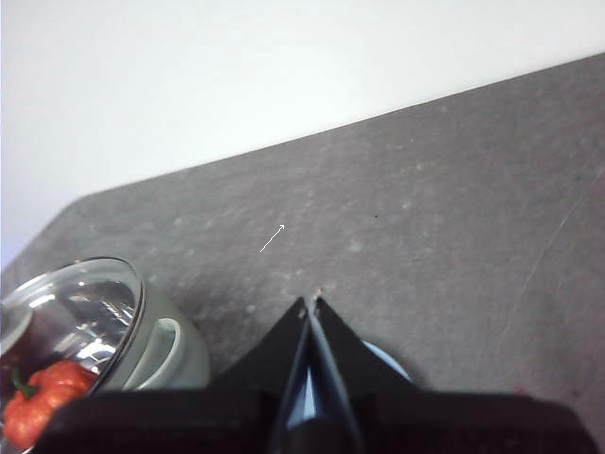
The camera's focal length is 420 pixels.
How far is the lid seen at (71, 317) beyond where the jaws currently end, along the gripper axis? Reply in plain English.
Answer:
The forward distance from the fingertips along the tool axis to the lid seen at (71, 317) is 10.8 inches.
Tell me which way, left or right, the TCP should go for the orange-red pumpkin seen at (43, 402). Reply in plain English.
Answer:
From the hand's current position, the orange-red pumpkin seen at (43, 402) is to the left.
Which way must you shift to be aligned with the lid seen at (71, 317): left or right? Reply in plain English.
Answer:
Relative to my fingers, the lid seen at (71, 317) is on my left.
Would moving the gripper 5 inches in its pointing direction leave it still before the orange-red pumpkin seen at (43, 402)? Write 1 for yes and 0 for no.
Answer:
1
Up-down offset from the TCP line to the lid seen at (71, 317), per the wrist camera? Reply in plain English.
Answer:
Aligning the fingers with the lid seen at (71, 317), as seen in the wrist camera, takes a vertical move of 7.2 inches down.
